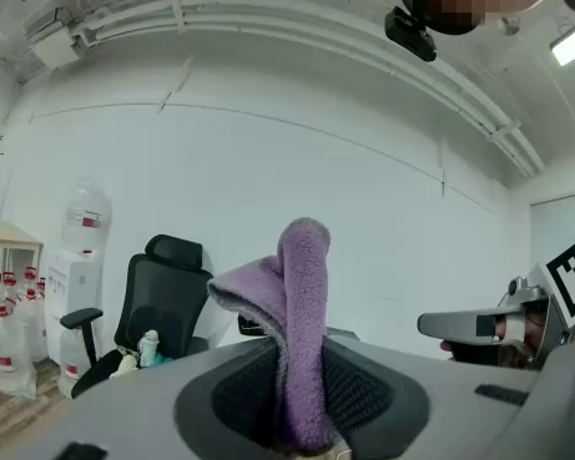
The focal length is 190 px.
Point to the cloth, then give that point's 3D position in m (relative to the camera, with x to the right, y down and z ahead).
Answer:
[304,291], at (0.010, 0.034, 0.099)

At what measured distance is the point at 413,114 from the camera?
1469mm

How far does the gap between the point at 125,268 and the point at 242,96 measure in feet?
5.073

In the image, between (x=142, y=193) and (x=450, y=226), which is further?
(x=450, y=226)

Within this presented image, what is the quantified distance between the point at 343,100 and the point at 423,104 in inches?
38.12

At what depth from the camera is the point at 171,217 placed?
1.144 metres

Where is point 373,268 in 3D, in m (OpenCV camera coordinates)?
(0.593, 0.261, 1.197)

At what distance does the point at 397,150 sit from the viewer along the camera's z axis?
1370mm

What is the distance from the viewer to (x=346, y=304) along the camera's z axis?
1.143m

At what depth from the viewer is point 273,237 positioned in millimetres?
1178

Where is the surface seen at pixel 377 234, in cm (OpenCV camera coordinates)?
(63.0, 2.9, 123.7)

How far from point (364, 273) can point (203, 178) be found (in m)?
1.262

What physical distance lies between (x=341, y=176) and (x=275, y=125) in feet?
2.013

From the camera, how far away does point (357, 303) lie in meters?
1.150

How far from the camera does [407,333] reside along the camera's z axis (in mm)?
1136

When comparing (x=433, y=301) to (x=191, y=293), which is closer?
(x=191, y=293)

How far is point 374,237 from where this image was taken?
4.045ft
